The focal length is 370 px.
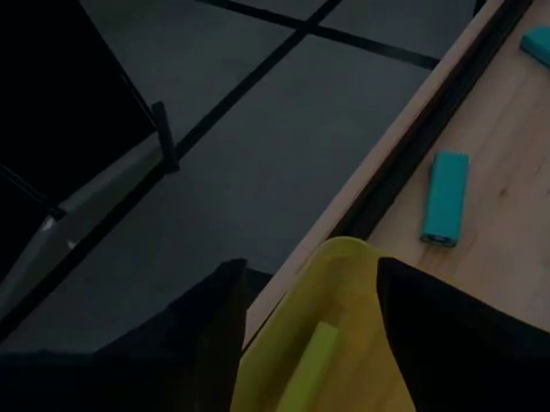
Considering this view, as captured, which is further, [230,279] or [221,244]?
[221,244]

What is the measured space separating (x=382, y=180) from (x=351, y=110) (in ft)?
4.162

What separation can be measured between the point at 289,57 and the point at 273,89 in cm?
22.1

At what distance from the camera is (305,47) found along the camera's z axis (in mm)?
1758

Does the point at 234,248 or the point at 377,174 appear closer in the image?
the point at 377,174

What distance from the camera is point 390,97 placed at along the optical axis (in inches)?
58.16

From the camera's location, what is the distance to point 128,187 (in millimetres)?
1510

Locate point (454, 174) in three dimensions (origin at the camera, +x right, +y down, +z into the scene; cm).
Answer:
(13.4, -2.3, 27.5)

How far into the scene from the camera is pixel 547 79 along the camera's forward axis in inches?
12.64

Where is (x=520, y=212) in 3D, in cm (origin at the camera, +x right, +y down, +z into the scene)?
(17.7, 0.5, 26.4)

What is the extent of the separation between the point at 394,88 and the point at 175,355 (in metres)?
1.608

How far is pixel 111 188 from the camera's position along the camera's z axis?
1525 millimetres

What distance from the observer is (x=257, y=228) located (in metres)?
1.279

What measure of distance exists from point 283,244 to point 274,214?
0.124 m

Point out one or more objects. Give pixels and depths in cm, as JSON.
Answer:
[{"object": "yellow bin", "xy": [329, 342], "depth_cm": 21.8}]

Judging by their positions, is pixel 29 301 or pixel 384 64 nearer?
pixel 29 301

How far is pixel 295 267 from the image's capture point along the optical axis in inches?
10.61

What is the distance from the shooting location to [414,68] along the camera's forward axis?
1537 millimetres
